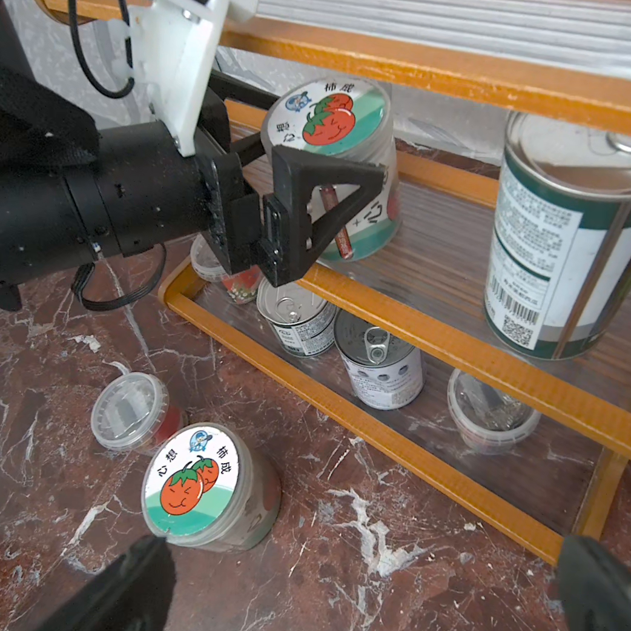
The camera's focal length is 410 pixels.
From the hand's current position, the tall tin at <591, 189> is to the right.
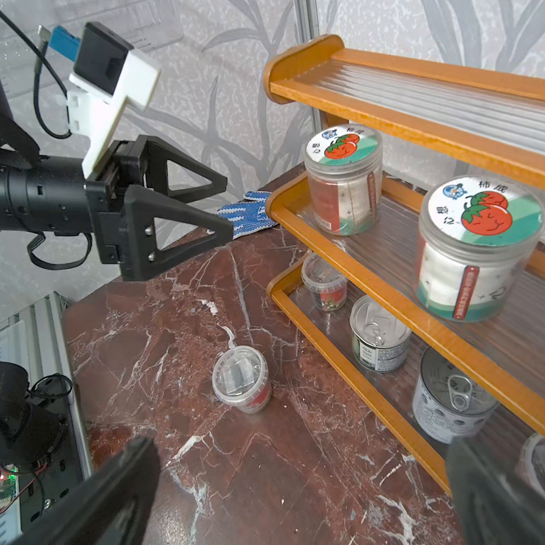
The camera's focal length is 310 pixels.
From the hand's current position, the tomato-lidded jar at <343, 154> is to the right.
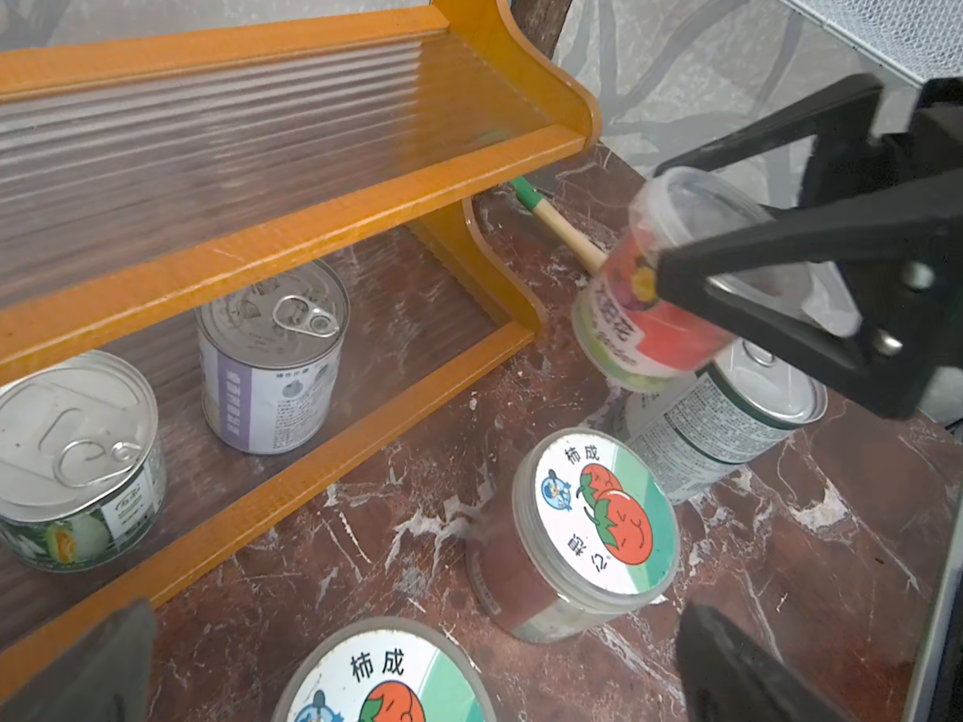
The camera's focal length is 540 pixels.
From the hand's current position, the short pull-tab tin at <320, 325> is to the left.
